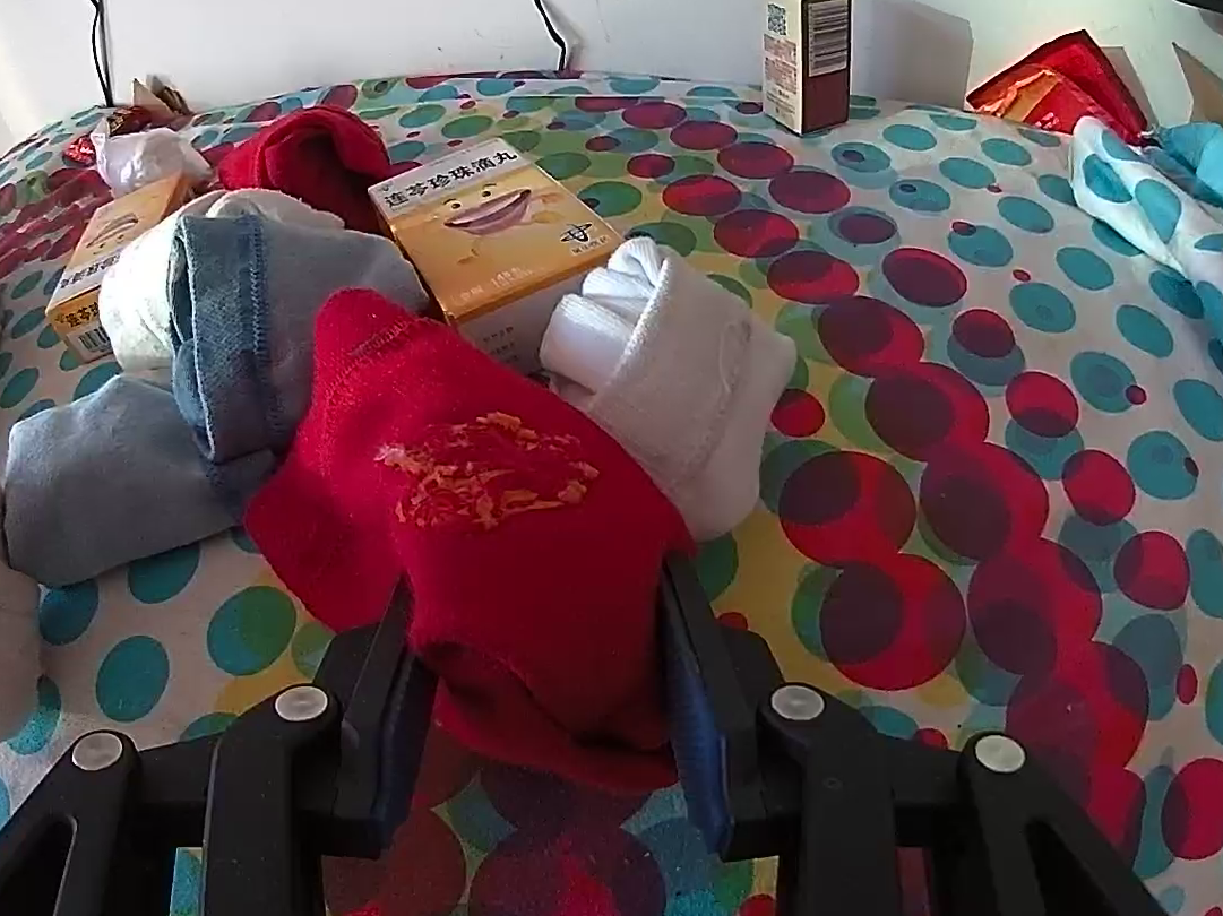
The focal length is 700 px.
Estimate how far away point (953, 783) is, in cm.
6.3
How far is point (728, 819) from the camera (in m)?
0.065
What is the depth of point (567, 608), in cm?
9.3
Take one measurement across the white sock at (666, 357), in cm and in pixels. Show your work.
Actual span ≈ 5.2 cm
Opposite edges: (588, 274), (761, 458)
Span in pixels = √((761 − 588)² + (458 − 274)²) = 253 px
